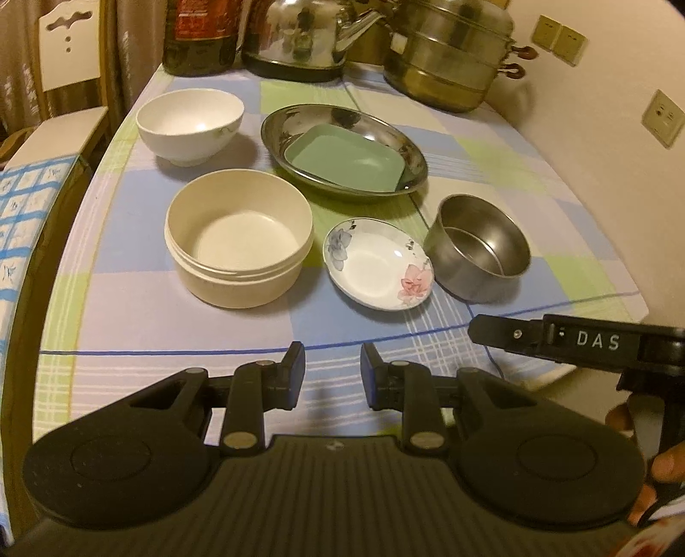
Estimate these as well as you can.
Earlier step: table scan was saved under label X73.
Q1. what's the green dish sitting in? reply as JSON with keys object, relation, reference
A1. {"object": "green dish", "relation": "in", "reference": "wide shallow metal bowl"}

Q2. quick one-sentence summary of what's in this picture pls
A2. A black gripper faces a table with a plaid cloth, holding bowls, a flowered saucer, metal cookware, a kettle and a dark bottle, with a chair on the left and a wall on the right.

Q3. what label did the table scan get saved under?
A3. label X73

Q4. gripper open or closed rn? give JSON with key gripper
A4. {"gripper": "open"}

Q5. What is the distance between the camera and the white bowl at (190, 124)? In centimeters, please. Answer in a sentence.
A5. The white bowl at (190, 124) has a depth from the camera of 33.6 centimetres.

